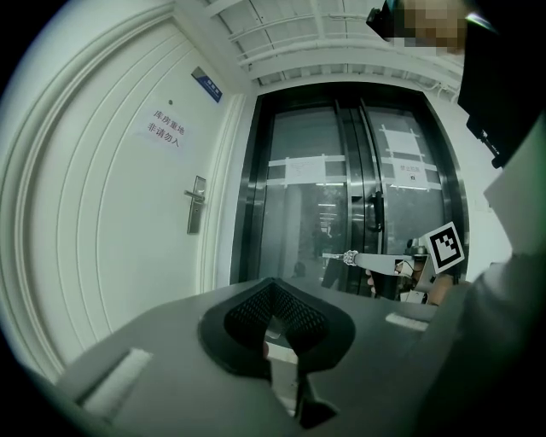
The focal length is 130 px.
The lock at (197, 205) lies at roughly 668 millimetres from the camera.
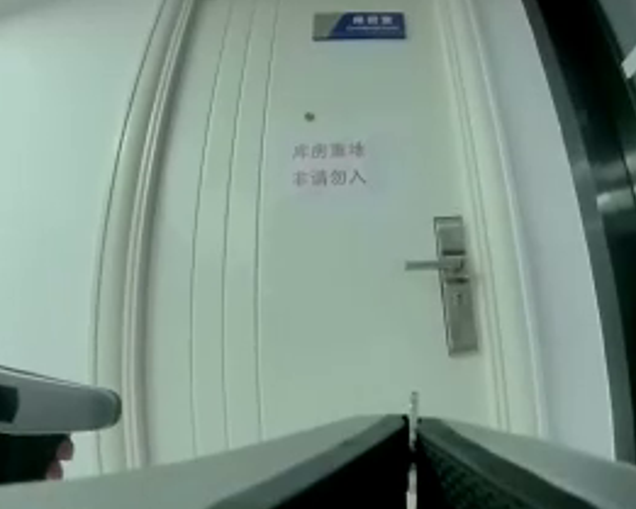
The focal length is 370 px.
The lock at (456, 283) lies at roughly 804 millimetres from the camera.
